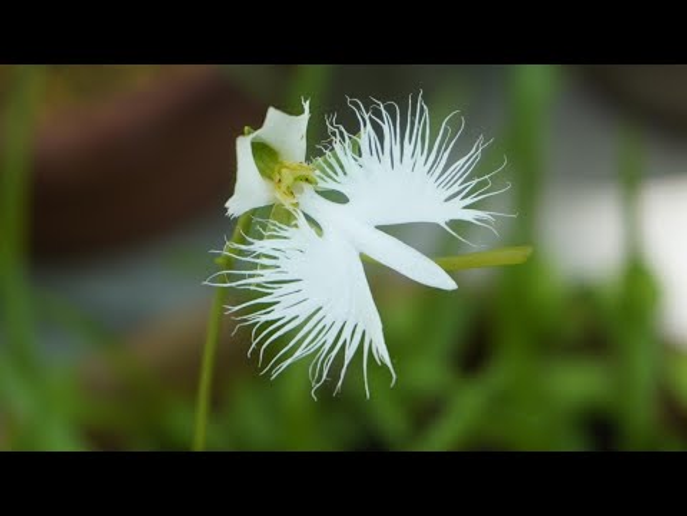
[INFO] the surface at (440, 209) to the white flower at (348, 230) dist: 1.4 centimetres
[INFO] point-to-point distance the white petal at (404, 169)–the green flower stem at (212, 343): 3.6 centimetres
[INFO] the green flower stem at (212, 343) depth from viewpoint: 16.4 centimetres
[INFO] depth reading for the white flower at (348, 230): 17.6 centimetres
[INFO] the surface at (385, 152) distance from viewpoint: 18.7 centimetres
